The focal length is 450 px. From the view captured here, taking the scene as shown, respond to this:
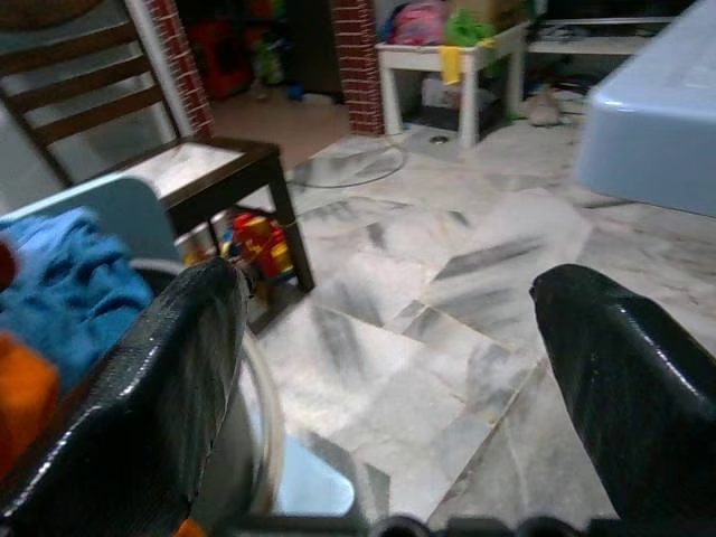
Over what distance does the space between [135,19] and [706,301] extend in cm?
158.7

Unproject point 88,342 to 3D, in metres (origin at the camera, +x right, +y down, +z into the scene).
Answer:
(-0.180, 0.052, 0.299)

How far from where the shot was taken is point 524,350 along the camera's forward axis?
3.348 ft

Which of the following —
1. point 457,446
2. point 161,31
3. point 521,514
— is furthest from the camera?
point 161,31

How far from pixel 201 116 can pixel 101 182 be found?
98.3cm

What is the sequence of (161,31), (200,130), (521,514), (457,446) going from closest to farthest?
(521,514) → (457,446) → (161,31) → (200,130)

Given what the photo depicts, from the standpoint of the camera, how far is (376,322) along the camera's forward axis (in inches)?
45.33

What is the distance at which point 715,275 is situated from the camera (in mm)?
1116

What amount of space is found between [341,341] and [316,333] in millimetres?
77

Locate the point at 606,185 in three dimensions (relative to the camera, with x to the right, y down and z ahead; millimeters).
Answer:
(126, -41, 229)

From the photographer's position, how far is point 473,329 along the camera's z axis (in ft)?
3.58

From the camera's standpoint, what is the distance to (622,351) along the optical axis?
7.1 centimetres

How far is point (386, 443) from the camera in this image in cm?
89.4

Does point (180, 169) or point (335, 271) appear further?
point (335, 271)

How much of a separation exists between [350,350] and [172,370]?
104.2cm

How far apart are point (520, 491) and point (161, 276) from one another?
707 millimetres

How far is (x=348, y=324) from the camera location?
116.1 centimetres

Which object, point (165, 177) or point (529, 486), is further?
point (165, 177)

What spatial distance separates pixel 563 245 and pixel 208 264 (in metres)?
1.35

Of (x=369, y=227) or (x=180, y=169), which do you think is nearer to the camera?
(x=180, y=169)

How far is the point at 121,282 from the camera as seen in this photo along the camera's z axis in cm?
35.9

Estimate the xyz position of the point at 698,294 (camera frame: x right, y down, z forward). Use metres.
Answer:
(0.810, 0.071, 1.074)

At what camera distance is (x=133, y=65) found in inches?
47.53
